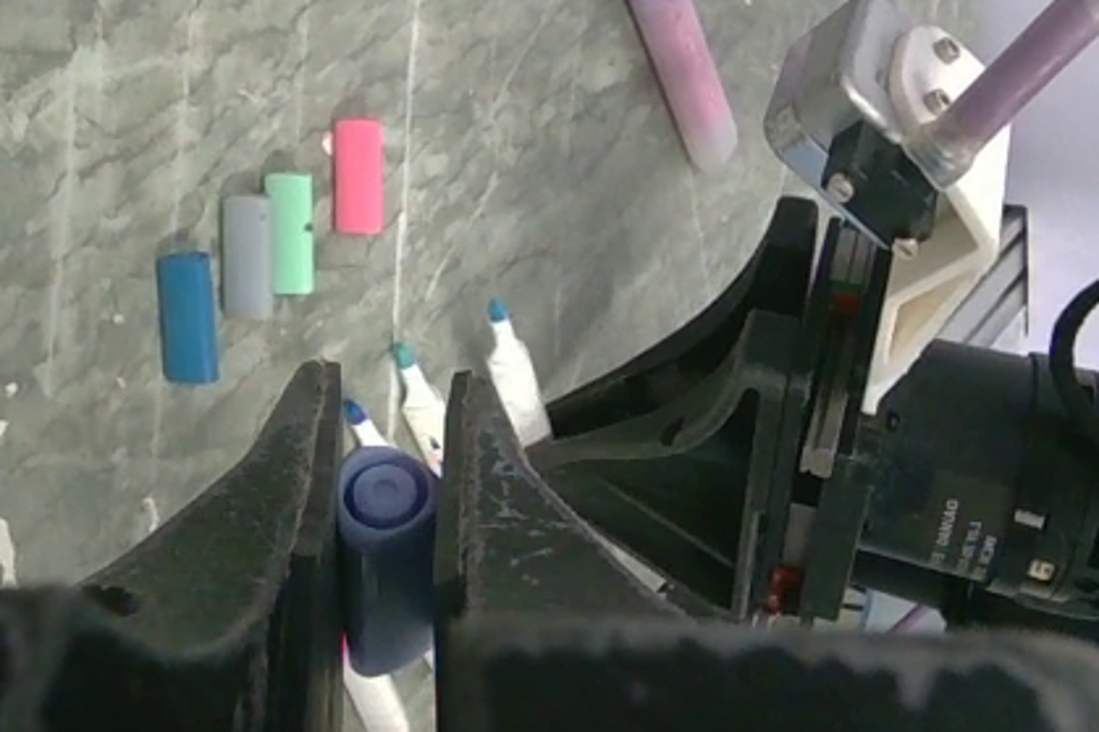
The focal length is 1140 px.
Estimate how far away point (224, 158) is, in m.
0.28
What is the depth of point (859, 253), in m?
0.27
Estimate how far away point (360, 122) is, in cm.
29.8
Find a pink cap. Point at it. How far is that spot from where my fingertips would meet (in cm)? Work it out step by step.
Where the fingertips would meet: pixel (412, 389), depth ≈ 14.9 cm
Pink cap: pixel (358, 142), depth ≈ 29.9 cm
Ahead = object depth - fingertip depth = 29.9 - 14.9 = 15.0 cm
Right of the fingertips ≈ -2.0 cm
Down from the fingertips ≈ -4.7 cm
Total distance = √(ahead² + right² + down²) = √(15.0² + (-2.0)² + (-4.7)²) = 15.8 cm
